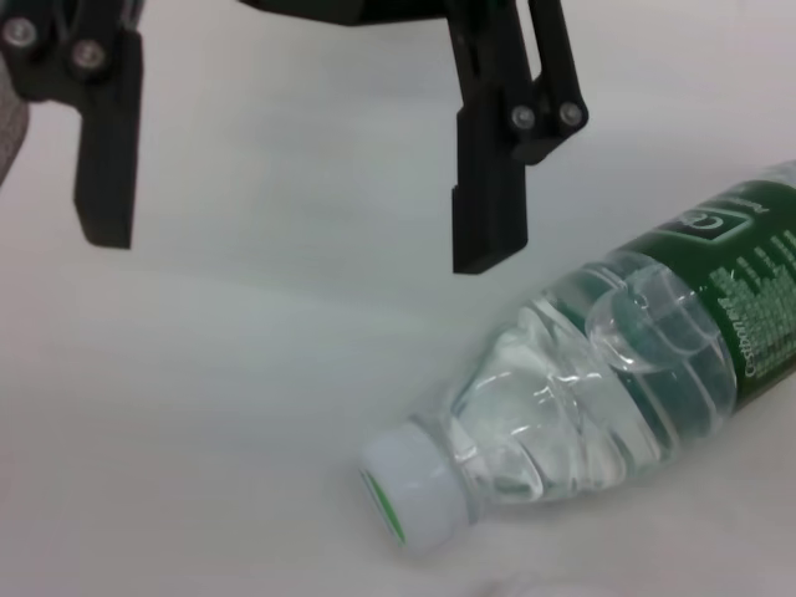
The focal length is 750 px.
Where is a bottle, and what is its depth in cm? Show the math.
Position in the image: (628, 361)
Opposite edges: (557, 281), (656, 468)
Size in the image = sqrt((656 - 557)^2 + (468 - 281)^2) = 212 px
True size: about 5.9 cm
Distance = focal length * true size / size in the image = 750 * 5.9 / 212 = 20.9 cm
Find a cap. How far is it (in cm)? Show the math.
Position in the image: (413, 484)
Opposite edges: (383, 436), (446, 540)
Size in the image = sqrt((446 - 383)^2 + (540 - 436)^2) = 122 px
True size: about 3.1 cm
Distance = focal length * true size / size in the image = 750 * 3.1 / 122 = 19.1 cm
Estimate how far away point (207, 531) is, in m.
0.221
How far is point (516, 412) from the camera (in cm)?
20.3
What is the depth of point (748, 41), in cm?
34.1
